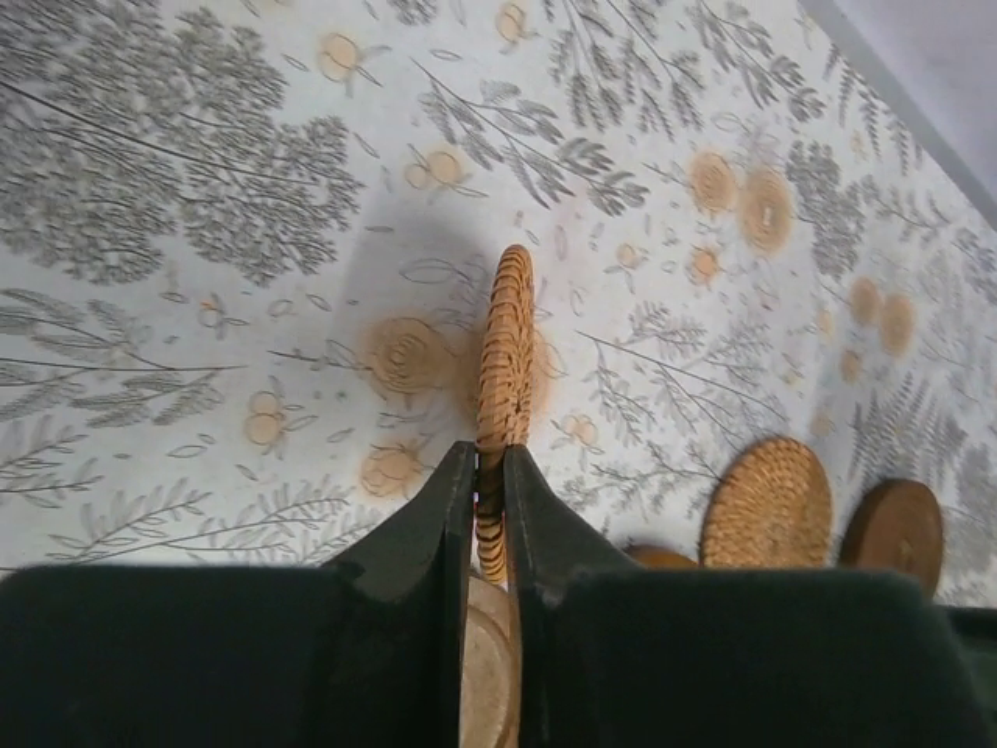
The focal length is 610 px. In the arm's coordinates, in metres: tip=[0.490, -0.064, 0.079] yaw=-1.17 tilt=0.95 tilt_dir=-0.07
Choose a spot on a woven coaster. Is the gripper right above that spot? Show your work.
Woven coaster: at (503, 385)
Spot straight below the gripper: (383, 426)
Gap right in the image ≈ -0.001 m
Gap up in the image ≈ 0.019 m
Image right, in the arm's axes = (cos(yaw), sin(yaw)) = (cos(-1.17), sin(-1.17)) = (0.390, -0.921)
Image up, in the arm's axes = (-sin(yaw), cos(yaw)) = (0.921, 0.390)
Move = gap right * image right + gap up * image up = -0.001 * (0.390, -0.921) + 0.019 * (0.921, 0.390) = (0.017, 0.008) m
Goal = tip + move = (0.490, -0.064) + (0.017, 0.008) = (0.507, -0.056) m
Distance to move = sqrt(0.017^2 + 0.008^2) = 0.019 m
Lined up (within 0.02 m)? 0.019 < 0.02, so yes
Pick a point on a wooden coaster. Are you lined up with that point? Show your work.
Wooden coaster: at (894, 533)
Spot straight below the gripper: (383, 426)
Gap right in the image ≈ 0.334 m
Gap up in the image ≈ -0.091 m
Image right, in the arm's axes = (cos(yaw), sin(yaw)) = (cos(-1.17), sin(-1.17)) = (0.390, -0.921)
Image up, in the arm's axes = (-sin(yaw), cos(yaw)) = (0.921, 0.390)
Move = gap right * image right + gap up * image up = 0.334 * (0.390, -0.921) + (-0.091) * (0.921, 0.390) = (0.046, -0.343) m
Goal = tip + move = (0.490, -0.064) + (0.046, -0.343) = (0.536, -0.407) m
Distance to move = sqrt(0.046^2 + (-0.343)^2) = 0.346 m
Lined up (within 0.02 m)? 0.346 >= 0.02, so no
